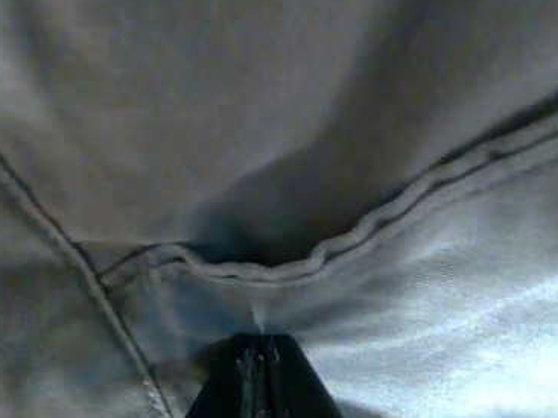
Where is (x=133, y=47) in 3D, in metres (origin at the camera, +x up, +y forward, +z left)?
(0.023, 0.069, 0.021)

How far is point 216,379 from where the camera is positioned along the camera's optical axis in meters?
0.074

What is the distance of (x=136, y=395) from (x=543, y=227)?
0.085 metres

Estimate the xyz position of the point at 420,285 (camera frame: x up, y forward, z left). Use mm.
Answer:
(-14, 95, -26)

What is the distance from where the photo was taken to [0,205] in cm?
7.8

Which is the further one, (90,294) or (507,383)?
(507,383)

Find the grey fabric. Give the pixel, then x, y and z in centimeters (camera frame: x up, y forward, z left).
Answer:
[227,91], at (1.8, 7.4, 0.8)

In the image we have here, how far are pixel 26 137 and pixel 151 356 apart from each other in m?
0.048

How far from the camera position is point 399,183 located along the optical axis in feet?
0.283

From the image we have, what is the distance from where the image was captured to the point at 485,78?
7.7 centimetres

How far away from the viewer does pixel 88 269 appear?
8.6 centimetres

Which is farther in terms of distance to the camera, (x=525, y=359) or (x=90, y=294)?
(x=525, y=359)

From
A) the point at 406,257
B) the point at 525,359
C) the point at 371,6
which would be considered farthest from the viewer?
the point at 525,359

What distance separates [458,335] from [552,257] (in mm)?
25

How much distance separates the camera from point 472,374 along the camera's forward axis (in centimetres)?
11.5

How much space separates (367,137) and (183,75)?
0.031 meters

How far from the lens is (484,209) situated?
8.9 cm

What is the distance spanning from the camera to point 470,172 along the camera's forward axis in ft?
0.278
